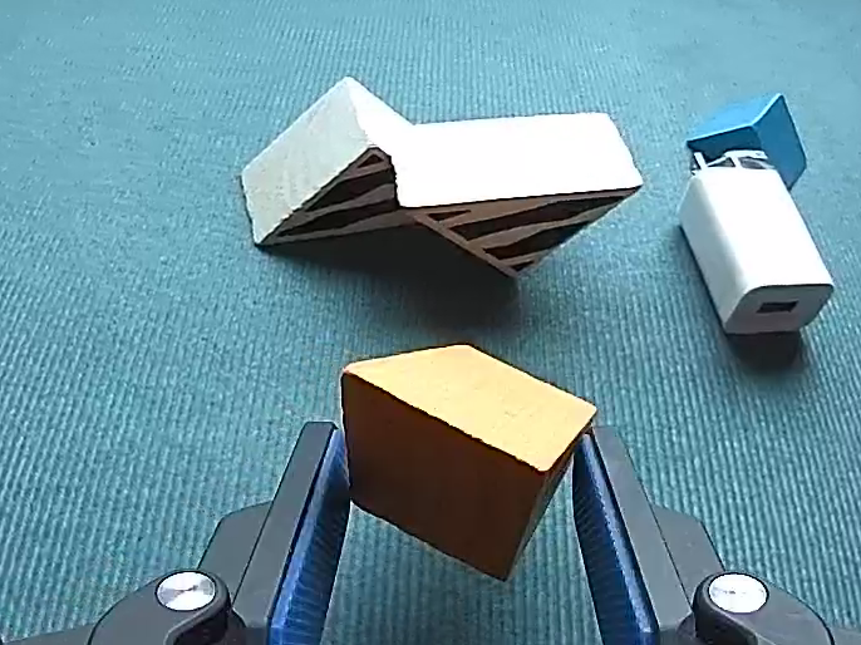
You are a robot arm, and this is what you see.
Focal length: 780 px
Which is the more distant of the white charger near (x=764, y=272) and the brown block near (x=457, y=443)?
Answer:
the white charger
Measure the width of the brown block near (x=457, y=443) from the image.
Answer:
~3.1cm
